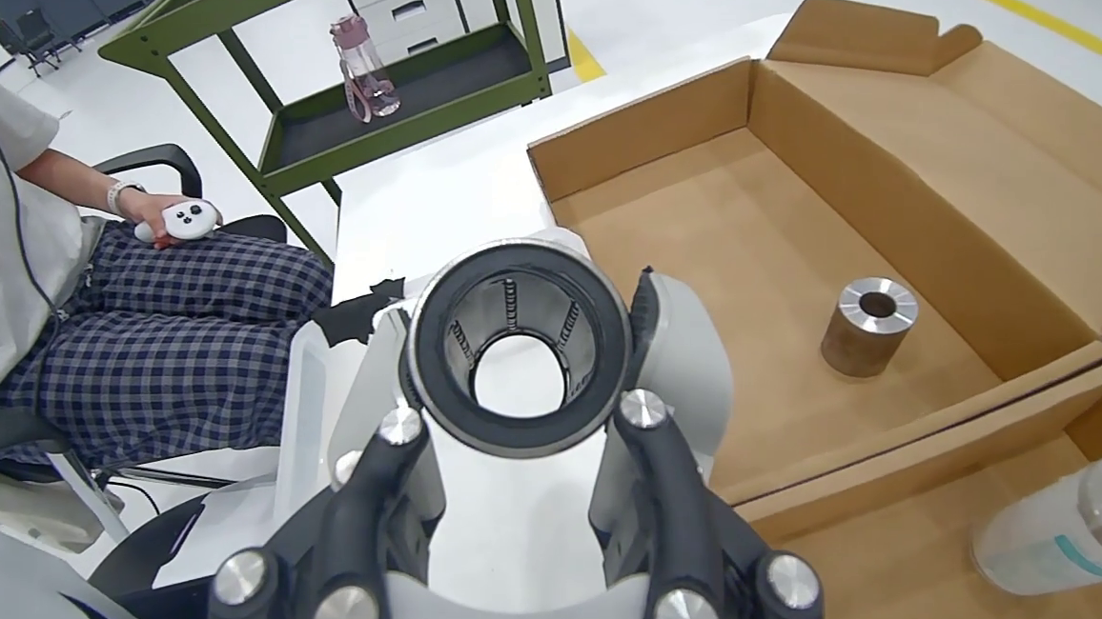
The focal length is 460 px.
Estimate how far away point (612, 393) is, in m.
0.102
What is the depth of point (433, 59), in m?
1.114
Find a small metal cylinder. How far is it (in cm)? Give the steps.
Pixel: (877, 312)
Endpoints: (837, 369), (895, 282)
Apparent size = √((895 - 837)² + (369 - 282)²) = 105 px
Real size ≈ 6.0 cm
Depth = focal length × real size / apparent size = 460 × 6.0 / 105 = 26.3 cm
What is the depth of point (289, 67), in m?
2.627
